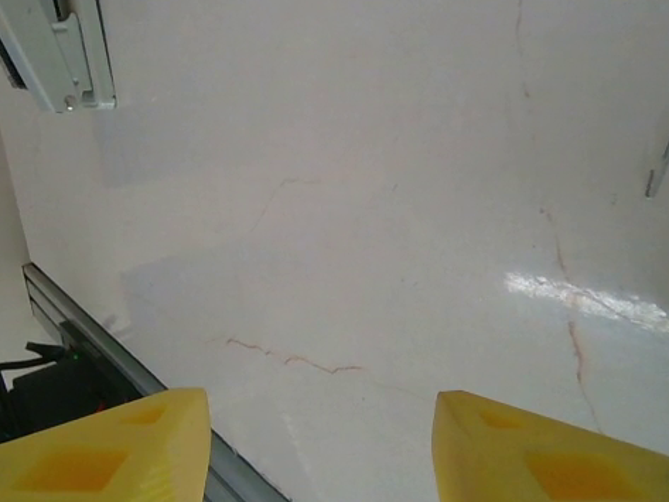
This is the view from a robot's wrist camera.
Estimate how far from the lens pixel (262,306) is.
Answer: It's roughly 222 mm from the lens.
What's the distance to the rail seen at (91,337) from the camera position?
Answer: Somewhere near 481 mm.
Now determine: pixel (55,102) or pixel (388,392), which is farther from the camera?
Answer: Pixel (55,102) is further away.
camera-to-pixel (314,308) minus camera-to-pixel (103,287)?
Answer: -221 mm.
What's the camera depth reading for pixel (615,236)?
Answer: Roughly 105 mm from the viewpoint.
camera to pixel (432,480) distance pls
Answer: Depth: 168 mm.
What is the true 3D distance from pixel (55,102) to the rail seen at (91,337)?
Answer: My estimate is 256 mm.
